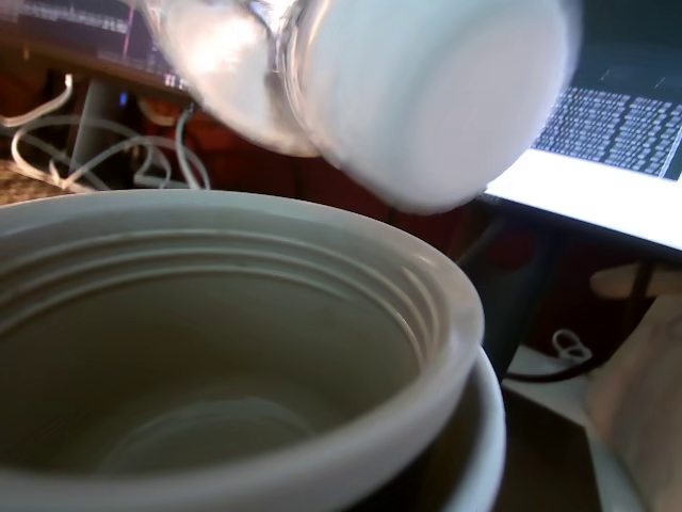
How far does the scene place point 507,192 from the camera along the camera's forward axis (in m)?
0.233

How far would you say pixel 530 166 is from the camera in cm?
22.4

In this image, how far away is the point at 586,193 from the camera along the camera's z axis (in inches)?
8.22
